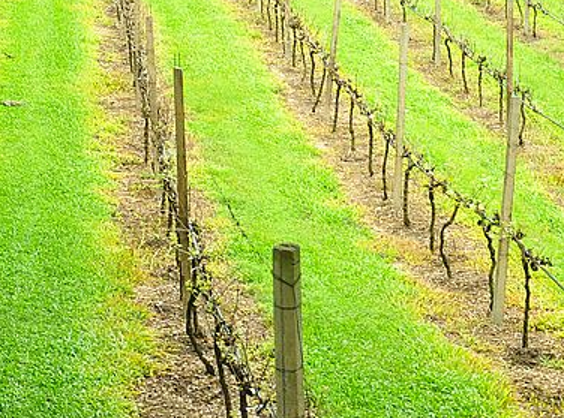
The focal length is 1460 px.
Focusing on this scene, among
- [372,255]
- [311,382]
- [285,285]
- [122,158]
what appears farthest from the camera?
[122,158]

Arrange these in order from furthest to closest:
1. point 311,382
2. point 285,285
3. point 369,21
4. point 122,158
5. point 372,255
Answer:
point 369,21 → point 122,158 → point 372,255 → point 311,382 → point 285,285

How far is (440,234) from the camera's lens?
11.4 metres

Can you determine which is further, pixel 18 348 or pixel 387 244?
pixel 387 244

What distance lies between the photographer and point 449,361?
927 cm

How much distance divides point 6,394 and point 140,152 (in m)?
6.42

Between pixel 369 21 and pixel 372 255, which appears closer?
pixel 372 255

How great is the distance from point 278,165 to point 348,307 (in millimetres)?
4254

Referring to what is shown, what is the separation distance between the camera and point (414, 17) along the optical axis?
22.5m

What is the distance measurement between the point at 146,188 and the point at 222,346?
16.8 feet

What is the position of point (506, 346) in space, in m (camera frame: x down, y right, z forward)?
(0.93, 1.52, 9.78)

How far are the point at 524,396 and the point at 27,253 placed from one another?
4259 millimetres

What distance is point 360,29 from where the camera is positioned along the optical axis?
21.3m

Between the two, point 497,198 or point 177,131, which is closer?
point 177,131

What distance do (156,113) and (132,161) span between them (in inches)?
38.2

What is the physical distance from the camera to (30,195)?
12.9 m

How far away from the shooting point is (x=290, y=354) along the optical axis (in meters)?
5.58

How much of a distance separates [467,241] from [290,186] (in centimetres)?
200

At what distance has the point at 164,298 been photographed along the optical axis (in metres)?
10.5

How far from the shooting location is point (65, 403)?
27.8 feet

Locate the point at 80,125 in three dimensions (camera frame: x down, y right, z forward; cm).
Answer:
(-88, -212, 1548)

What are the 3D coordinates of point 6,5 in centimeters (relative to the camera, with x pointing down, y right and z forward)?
(-301, -406, 2192)

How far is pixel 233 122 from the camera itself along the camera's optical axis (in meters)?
15.9
